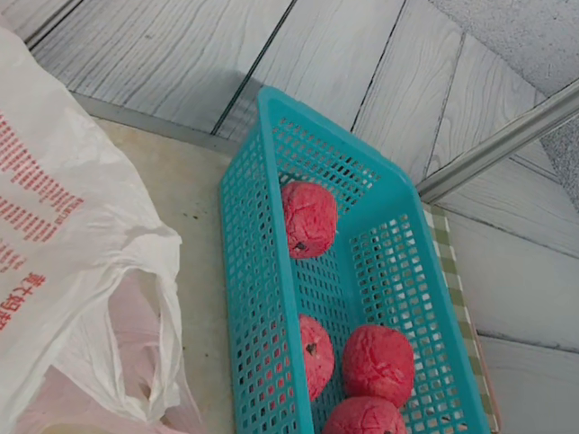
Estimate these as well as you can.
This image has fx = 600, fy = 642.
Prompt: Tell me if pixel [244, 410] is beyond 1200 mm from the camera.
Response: no

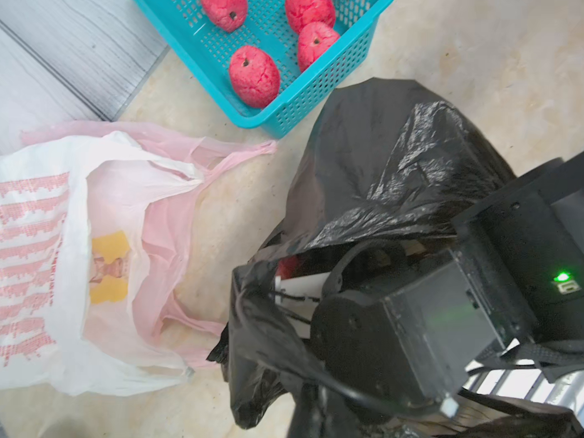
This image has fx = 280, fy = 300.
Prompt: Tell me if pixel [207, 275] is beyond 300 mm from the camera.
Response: yes

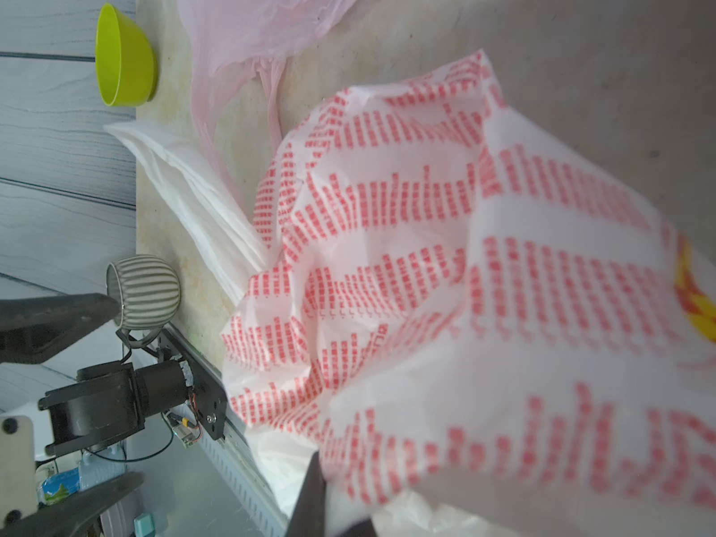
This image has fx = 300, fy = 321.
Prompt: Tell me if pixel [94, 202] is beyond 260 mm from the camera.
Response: yes

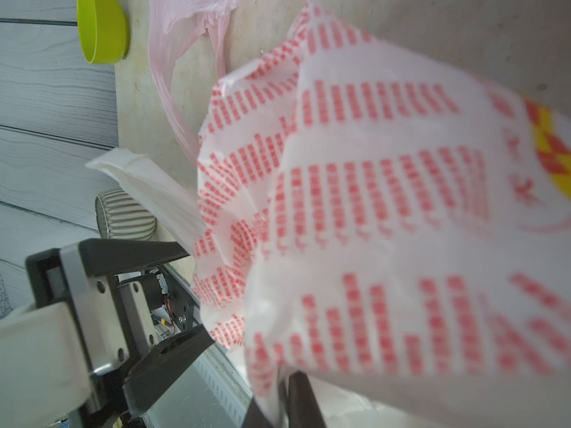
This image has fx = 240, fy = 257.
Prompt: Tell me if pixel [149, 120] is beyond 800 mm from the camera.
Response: no

